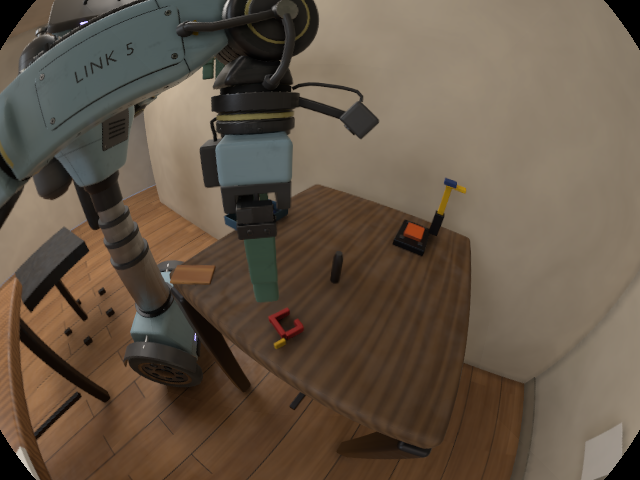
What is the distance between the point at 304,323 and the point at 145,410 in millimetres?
1064

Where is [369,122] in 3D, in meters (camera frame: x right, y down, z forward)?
(0.037, -0.088, 0.149)

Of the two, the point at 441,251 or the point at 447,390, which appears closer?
the point at 447,390

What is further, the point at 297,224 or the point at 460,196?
the point at 460,196

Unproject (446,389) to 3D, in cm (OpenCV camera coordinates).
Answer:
(18.5, 21.9, 24.0)

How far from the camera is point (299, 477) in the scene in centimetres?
51.4

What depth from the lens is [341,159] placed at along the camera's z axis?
814mm

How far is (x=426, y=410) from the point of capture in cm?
21.8

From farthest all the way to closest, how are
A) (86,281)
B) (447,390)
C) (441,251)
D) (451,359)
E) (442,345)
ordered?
(86,281), (441,251), (442,345), (451,359), (447,390)

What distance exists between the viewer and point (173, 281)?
36.3cm

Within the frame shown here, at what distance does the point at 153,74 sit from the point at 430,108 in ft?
2.358

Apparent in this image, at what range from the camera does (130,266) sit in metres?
0.543

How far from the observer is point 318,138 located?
818mm

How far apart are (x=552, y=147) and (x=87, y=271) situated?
2.875 metres

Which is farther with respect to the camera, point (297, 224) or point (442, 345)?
point (297, 224)

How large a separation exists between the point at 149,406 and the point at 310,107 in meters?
1.273

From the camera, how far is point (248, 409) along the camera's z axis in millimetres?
742

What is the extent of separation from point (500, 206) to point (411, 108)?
1.419 feet

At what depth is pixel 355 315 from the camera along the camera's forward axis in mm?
353

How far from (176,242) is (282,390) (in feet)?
4.729

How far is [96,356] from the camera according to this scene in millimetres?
701

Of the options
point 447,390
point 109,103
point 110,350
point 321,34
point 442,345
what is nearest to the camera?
point 109,103

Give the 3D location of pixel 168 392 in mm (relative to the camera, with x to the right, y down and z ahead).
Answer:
(-715, 719, 712)
